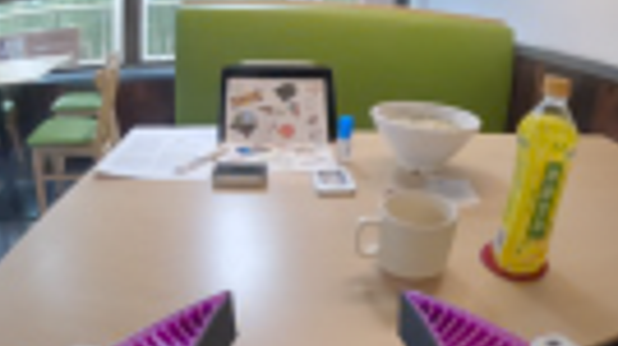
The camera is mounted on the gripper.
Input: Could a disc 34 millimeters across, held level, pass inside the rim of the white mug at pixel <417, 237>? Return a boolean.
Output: true
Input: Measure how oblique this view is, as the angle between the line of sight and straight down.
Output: about 68 degrees
